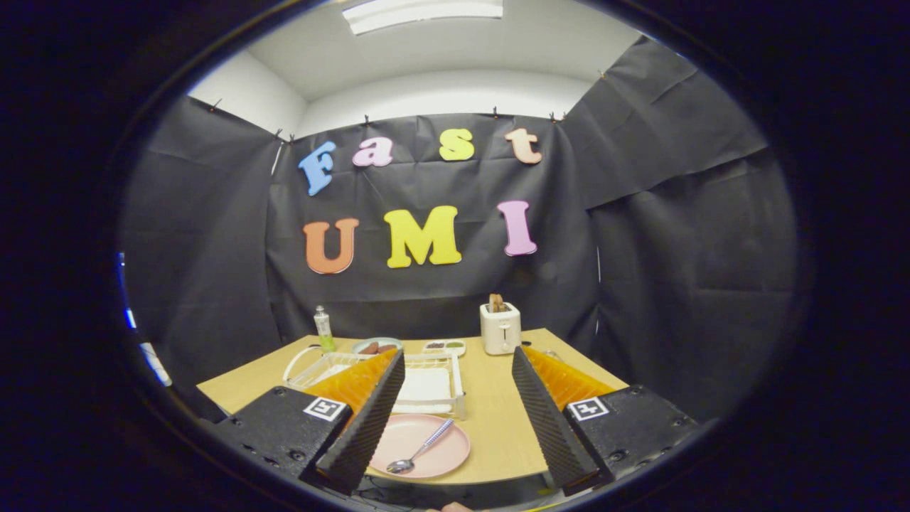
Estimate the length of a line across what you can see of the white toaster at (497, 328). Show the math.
True span ≈ 13.4 cm
Edge pixels: (480, 329), (521, 327)
Span in pixels = √((521 - 480)² + (329 - 327)²) = 41 px
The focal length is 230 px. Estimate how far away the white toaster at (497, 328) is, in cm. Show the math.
Depth = focal length × true span / span in pixels = 230 × 13.4 / 41 = 75.2 cm
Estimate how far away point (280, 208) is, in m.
0.956
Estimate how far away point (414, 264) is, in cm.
105.1
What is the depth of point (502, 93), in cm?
116.4
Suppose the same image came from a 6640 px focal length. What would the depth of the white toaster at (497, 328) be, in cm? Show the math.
Depth = focal length × true span / span in pixels = 6640 × 13.4 / 41 = 2170.1 cm
